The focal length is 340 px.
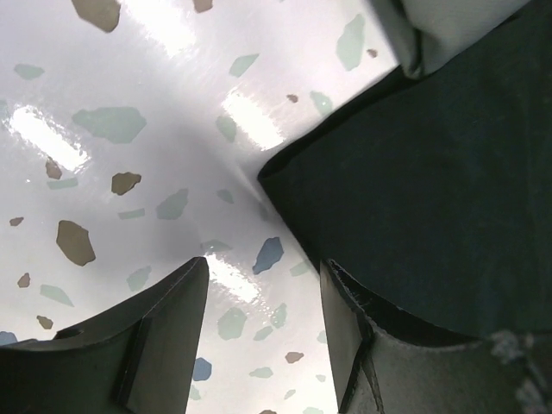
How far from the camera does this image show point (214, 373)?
0.596ft

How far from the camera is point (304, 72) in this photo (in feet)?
0.470

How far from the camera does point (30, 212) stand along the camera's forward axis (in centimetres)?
13.0

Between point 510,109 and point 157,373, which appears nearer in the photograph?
point 157,373

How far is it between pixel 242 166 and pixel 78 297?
9.3 cm

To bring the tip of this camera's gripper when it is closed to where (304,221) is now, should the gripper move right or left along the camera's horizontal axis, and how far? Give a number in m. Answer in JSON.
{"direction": "right", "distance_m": 0.019}

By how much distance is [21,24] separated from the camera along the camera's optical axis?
11.1cm

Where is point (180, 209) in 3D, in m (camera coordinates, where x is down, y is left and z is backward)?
(0.000, 0.044, -0.147)

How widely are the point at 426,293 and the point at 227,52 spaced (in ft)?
0.578

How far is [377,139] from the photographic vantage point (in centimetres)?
15.8

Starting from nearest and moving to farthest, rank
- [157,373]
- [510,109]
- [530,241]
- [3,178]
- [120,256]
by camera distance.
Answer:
[157,373], [3,178], [120,256], [510,109], [530,241]

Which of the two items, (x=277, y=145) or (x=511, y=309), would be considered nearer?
(x=277, y=145)

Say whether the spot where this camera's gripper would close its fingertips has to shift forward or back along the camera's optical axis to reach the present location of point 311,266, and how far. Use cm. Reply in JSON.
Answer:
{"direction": "forward", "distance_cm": 2.9}

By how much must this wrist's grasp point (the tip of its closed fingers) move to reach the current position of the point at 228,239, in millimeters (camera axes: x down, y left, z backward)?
(-10, 17, -10)

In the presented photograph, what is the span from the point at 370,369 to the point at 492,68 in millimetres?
165

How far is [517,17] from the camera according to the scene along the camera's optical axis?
0.160m

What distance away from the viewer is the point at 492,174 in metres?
0.190

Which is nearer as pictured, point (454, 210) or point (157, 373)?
point (157, 373)

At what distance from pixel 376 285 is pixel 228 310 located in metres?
0.084

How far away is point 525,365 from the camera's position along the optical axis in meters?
0.032

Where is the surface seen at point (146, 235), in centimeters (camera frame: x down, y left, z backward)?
(1.1, 5.9, -14.6)

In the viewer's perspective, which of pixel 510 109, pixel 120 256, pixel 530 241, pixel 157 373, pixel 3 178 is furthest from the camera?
pixel 530 241

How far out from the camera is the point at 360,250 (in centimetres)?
18.0

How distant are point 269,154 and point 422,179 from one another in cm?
8.5

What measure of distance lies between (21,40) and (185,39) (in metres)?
0.053

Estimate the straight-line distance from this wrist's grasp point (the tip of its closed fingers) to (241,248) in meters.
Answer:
0.019

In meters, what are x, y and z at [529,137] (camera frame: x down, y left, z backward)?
(-0.040, -0.139, -0.186)
